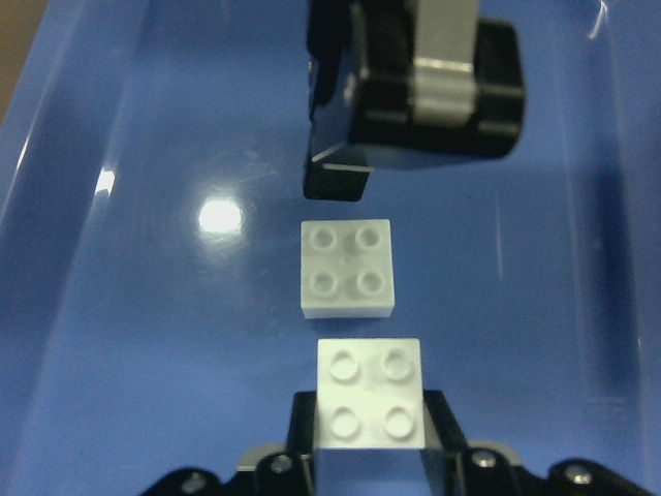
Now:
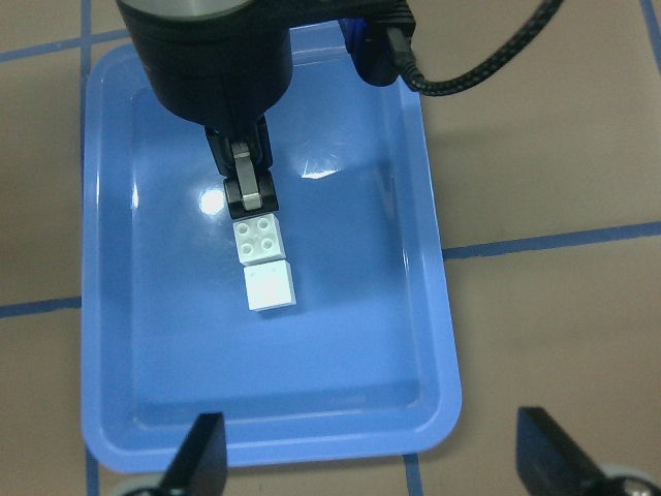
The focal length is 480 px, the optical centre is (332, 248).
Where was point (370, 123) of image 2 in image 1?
[584, 99]
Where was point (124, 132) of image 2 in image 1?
[126, 25]
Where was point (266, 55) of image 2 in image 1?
moved
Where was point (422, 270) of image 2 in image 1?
out of view
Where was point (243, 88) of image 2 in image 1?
moved
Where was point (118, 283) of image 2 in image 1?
[31, 296]
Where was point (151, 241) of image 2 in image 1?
[124, 226]
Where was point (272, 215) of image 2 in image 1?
[387, 224]
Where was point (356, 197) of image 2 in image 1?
[548, 227]
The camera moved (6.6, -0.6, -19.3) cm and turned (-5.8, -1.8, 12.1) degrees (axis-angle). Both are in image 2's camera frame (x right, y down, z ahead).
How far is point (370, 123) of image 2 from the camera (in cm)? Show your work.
Match in image 1: (584, 99)
Lens distortion: small
With the camera's turn undone = (584, 99) rotated by (5.8, 1.8, -12.1) degrees = (570, -14)
Parallax in x = 570 - 370 = 200 px
Pixels from centre = 570 - 332 = 238 px
Depth = (focal length * move right - pixels from centre * move ahead) / parallax = (480 * 6.6 - 238 * (-19.3)) / 200 = (3168 - (-4593.4)) / 200 = 7761.4 / 200 = 38.8 cm
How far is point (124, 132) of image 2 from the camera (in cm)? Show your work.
Match in image 1: (126, 25)
Lens distortion: small
With the camera's turn undone = (126, 25) rotated by (5.8, 1.8, -12.1) degrees = (85, 17)
Parallax in y = 17 - 132 = -115 px
Pixels from centre = 17 - 248 = -231 px
Depth = (focal length * move down - pixels from centre * move ahead) / parallax = (480 * (-0.6) - (-231) * (-19.3)) / (-115) = (-288 - 4458.3) / (-115) = -4746.3 / (-115) = 41.3 cm
